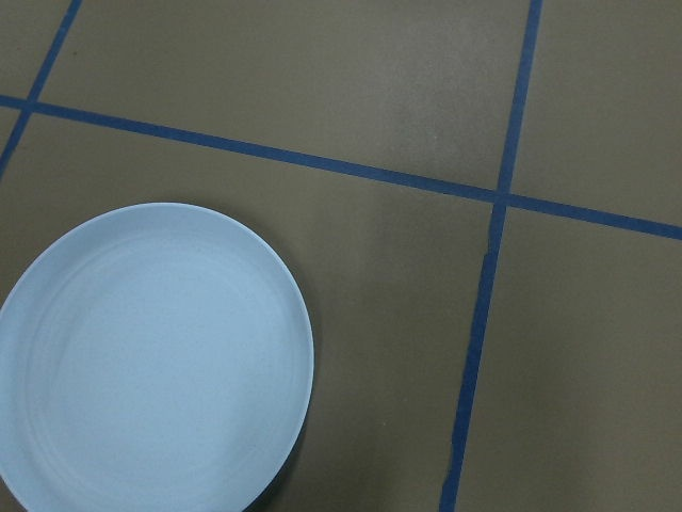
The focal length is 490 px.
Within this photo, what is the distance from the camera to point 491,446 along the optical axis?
0.333 m

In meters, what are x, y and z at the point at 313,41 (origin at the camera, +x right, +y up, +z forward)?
(-0.024, 0.182, 0.421)

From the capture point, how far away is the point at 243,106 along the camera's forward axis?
1.340 ft

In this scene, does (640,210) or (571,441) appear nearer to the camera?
(571,441)

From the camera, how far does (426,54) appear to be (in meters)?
0.410

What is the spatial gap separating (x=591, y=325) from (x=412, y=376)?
0.131 meters

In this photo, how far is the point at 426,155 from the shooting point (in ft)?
1.272

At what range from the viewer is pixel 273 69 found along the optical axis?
415 millimetres

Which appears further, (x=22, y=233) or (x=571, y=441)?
(x=22, y=233)

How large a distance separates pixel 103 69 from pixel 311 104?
0.609 feet

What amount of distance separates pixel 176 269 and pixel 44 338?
0.345 feet

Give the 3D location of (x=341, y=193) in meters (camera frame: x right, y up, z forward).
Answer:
(-0.001, 0.047, 0.384)

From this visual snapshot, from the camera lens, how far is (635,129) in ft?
1.258

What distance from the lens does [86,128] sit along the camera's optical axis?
1.350 ft

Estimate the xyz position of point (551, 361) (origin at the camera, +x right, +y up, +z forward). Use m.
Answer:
(0.146, -0.074, 0.344)

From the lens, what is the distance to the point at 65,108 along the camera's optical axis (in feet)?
1.373

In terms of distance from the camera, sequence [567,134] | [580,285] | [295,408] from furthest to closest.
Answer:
1. [567,134]
2. [580,285]
3. [295,408]

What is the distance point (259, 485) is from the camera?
0.315 metres

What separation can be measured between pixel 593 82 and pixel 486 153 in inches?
4.22

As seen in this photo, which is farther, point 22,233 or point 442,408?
point 22,233

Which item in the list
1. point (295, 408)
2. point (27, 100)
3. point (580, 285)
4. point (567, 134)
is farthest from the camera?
point (27, 100)

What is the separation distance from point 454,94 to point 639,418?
273 millimetres

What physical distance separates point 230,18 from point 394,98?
164mm
